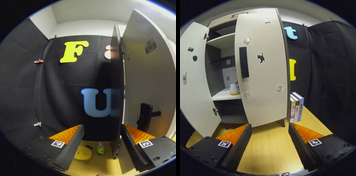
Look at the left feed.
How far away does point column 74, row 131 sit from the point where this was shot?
0.118 meters.

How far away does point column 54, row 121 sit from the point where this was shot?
0.659 meters.

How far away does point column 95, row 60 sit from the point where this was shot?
0.708 meters.

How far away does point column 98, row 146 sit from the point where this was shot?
0.418 meters.

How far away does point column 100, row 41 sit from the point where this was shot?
0.728 meters.

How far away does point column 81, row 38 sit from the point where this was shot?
0.730 meters.

